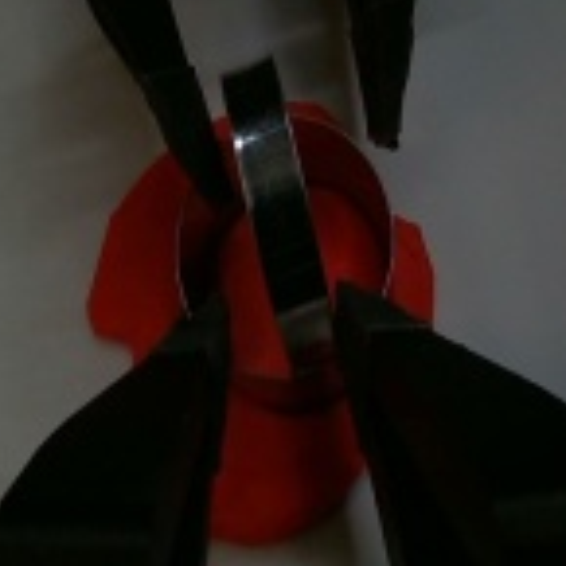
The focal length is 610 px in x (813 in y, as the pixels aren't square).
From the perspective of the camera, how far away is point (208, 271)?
0.182 meters

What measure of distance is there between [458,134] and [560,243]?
0.040m

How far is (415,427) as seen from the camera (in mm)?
97

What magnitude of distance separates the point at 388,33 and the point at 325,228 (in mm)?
50

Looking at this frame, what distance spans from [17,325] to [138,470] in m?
0.134

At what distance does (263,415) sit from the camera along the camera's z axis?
0.562ft

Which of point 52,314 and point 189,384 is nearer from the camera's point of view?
point 189,384

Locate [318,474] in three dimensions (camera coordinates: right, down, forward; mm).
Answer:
(9, 39, 167)

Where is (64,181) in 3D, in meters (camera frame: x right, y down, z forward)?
(-0.077, -0.027, 0.209)

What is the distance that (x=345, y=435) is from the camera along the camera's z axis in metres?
0.169

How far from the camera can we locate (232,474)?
0.169 meters

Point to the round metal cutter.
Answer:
(279, 212)

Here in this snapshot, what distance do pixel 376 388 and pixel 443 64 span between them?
0.397 ft

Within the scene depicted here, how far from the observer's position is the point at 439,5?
0.213 meters

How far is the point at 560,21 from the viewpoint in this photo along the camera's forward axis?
0.207 m

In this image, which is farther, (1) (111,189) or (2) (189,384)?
(1) (111,189)

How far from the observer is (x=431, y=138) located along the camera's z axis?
199 mm

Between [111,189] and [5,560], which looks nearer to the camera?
[5,560]
